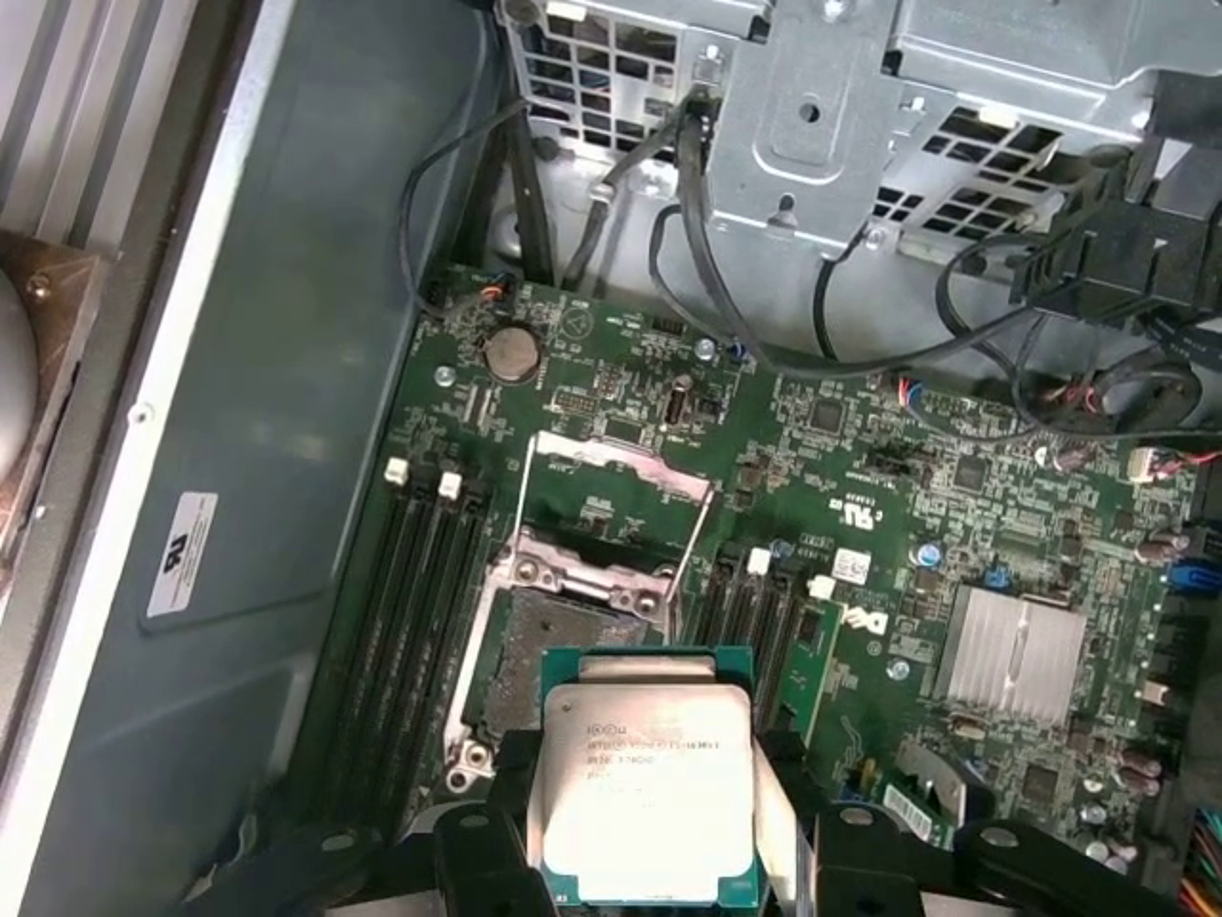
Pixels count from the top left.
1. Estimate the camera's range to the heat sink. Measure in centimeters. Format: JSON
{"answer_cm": 27.3}
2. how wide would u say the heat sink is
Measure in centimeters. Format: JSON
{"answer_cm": 4.7}
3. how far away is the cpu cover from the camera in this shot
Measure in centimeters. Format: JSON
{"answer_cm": 27.9}
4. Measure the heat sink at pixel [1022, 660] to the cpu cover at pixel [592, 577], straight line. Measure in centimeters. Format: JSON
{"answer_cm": 15.9}
